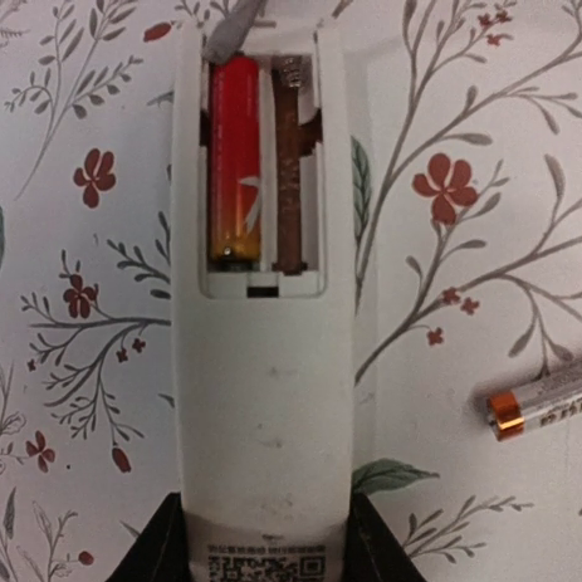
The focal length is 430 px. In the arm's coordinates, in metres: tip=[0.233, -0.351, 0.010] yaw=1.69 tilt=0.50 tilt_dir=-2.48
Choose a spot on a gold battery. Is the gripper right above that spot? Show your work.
Gold battery: pixel (577, 389)
Going straight down, the gripper lands at: (276, 495)
Offset right in the image ≈ 0.069 m
Offset up in the image ≈ 0.032 m
Image right, in the arm's axes = (cos(yaw), sin(yaw)) = (cos(1.69), sin(1.69)) = (-0.119, 0.993)
Image up, in the arm's axes = (-sin(yaw), cos(yaw)) = (-0.993, -0.119)
Move = offset right × image right + offset up × image up = 0.069 × (-0.119, 0.993) + 0.032 × (-0.993, -0.119) = (-0.040, 0.065) m
New position = tip + move = (0.233, -0.351) + (-0.040, 0.065) = (0.193, -0.286) m
Length of the move = √((-0.040)² + 0.065²) = 0.076 m
Lined up (within 0.02 m)? 0.076 ≥ 0.02, so no
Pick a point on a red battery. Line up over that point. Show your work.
Red battery: pixel (234, 201)
Going straight down, the gripper lands at: (276, 495)
Offset right in the image ≈ -0.002 m
Offset up in the image ≈ 0.070 m
Image right, in the arm's axes = (cos(yaw), sin(yaw)) = (cos(1.69), sin(1.69)) = (-0.119, 0.993)
Image up, in the arm's axes = (-sin(yaw), cos(yaw)) = (-0.993, -0.119)
Move = offset right × image right + offset up × image up = -0.002 × (-0.119, 0.993) + 0.070 × (-0.993, -0.119) = (-0.069, -0.010) m
New position = tip + move = (0.233, -0.351) + (-0.069, -0.010) = (0.164, -0.361) m
Length of the move = √((-0.069)² + (-0.010)²) = 0.070 m
Lined up to begin with (within 0.02 m)? 0.070 ≥ 0.02, so no
